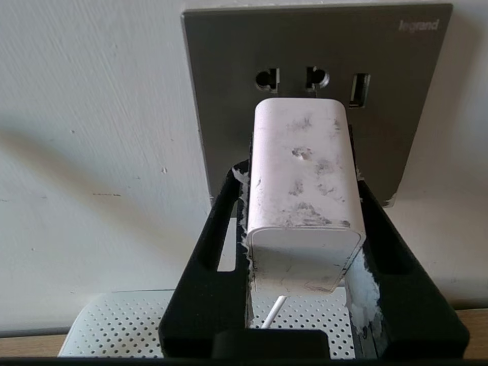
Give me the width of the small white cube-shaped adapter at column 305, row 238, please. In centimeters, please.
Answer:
2.9 centimeters
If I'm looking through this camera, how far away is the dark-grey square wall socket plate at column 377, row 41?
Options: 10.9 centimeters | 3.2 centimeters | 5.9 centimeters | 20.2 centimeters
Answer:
10.9 centimeters
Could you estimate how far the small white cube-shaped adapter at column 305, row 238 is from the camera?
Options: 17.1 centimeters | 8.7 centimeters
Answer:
8.7 centimeters
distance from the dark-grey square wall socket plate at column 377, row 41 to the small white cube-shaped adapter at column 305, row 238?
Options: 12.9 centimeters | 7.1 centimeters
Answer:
7.1 centimeters
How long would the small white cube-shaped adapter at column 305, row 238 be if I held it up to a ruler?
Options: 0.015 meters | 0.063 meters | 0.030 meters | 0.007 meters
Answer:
0.063 meters
